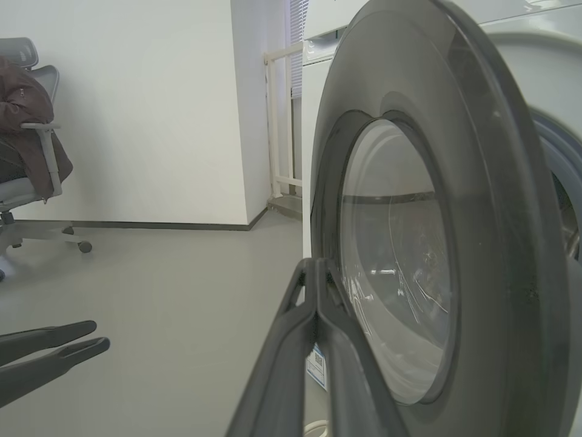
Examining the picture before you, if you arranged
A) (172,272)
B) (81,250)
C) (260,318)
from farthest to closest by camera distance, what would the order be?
(81,250), (172,272), (260,318)

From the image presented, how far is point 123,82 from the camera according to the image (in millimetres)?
1571

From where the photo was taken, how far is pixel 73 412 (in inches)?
24.77

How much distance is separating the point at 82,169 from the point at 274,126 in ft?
3.735

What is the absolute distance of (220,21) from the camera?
147.5 centimetres

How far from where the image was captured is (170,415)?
62.2cm

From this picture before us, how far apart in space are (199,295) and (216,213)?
0.707 meters

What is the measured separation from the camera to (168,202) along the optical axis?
1.724 m

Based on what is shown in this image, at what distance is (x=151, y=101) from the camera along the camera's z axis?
5.185ft

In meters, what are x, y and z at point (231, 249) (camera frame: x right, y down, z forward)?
(-0.278, 0.147, 1.429)

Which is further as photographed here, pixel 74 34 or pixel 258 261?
pixel 74 34

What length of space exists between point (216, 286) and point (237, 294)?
0.107 m

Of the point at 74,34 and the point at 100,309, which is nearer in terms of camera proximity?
the point at 100,309

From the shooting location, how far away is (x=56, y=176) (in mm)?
1607

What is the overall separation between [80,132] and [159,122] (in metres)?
0.503

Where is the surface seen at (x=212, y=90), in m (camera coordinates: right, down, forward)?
(-0.396, -0.649, 1.537)

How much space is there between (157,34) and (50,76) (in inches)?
23.46

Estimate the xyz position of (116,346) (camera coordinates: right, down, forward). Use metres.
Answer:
(-0.466, 0.345, 0.815)

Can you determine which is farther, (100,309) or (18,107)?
(18,107)

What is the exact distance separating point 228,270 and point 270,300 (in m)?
0.289

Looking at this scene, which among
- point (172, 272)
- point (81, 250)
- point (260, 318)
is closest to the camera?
point (260, 318)

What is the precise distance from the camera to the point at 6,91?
4.446 feet

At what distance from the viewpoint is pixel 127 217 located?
1.794 m
